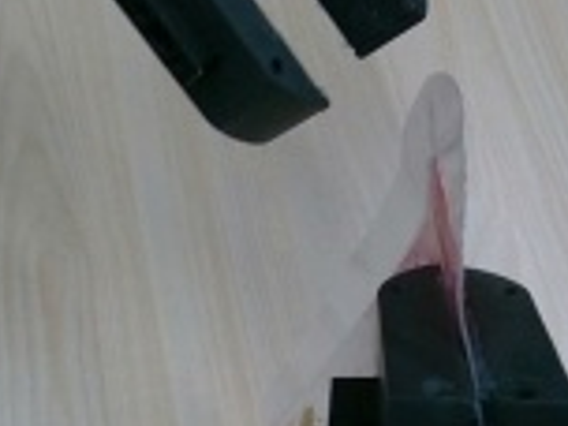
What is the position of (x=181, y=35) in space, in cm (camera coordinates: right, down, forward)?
(-1.7, -3.1, 14.7)

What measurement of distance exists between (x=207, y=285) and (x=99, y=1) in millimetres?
147

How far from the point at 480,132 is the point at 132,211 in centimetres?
15.7

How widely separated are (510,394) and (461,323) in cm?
1.6

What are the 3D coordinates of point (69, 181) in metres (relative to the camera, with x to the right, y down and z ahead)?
(-0.083, -0.012, 0.334)

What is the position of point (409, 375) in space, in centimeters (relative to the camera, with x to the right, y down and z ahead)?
(1.3, 1.7, 8.1)

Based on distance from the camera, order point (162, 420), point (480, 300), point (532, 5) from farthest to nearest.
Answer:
point (532, 5) > point (162, 420) > point (480, 300)

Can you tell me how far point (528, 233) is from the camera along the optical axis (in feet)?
1.126

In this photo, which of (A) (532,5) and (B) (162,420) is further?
(A) (532,5)

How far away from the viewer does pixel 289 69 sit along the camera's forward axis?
0.149 meters

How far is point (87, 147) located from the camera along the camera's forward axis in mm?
343

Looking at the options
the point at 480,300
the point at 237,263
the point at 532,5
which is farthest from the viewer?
the point at 532,5

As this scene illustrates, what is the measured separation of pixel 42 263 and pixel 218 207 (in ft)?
0.229

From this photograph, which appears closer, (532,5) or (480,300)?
(480,300)

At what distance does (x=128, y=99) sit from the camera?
35.7 centimetres

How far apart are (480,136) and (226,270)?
13.3 cm

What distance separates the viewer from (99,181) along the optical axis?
13.21 inches

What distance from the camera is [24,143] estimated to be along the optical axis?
341 mm

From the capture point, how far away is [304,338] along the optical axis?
0.310 metres

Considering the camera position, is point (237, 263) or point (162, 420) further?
point (237, 263)

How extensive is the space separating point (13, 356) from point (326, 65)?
0.184m

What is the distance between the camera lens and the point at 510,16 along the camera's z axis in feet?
1.329

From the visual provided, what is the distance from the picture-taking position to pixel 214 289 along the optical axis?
0.317m
